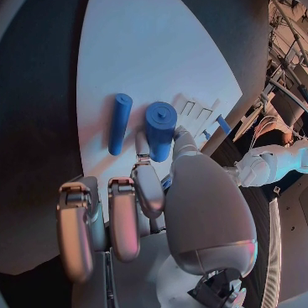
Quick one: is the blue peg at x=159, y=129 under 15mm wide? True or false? false
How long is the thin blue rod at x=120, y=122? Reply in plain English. A ruler laid along the thin blue rod at x=120, y=122 would read about 50mm.
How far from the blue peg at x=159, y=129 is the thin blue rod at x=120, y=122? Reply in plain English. The 3D distance between the thin blue rod at x=120, y=122 and the blue peg at x=159, y=129 comes to 37mm.
